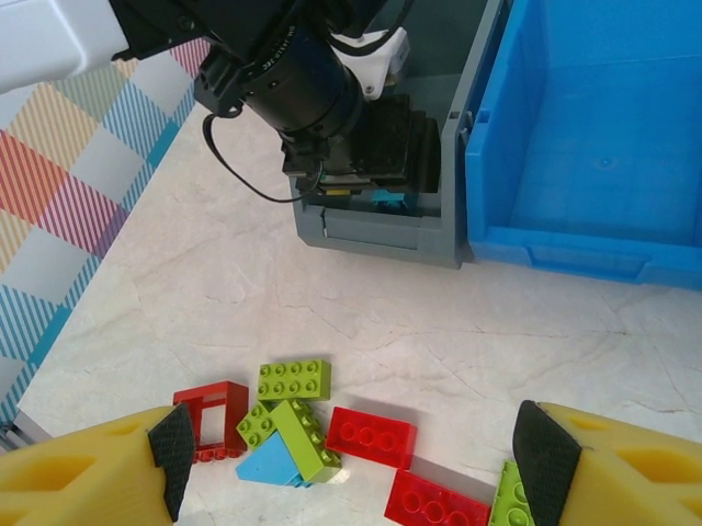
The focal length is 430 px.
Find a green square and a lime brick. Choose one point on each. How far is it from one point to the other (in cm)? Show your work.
Green square: at (510, 506), depth ~ 27.4 cm
Lime brick: at (318, 462), depth ~ 31.8 cm
Difference in the image plane ~ 12.6 cm
Depth difference = 31.8 - 27.4 = 4.4 cm
Total distance = sqrt(difference in the image plane**2 + depth difference**2) = sqrt(12.6**2 + 4.4**2) = 13.3 cm
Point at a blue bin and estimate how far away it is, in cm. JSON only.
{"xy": [584, 152], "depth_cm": 36.3}
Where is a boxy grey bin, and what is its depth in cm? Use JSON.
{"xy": [442, 27], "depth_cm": 42.0}
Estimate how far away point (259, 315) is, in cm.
44.4
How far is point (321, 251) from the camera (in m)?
0.444
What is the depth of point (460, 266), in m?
0.336
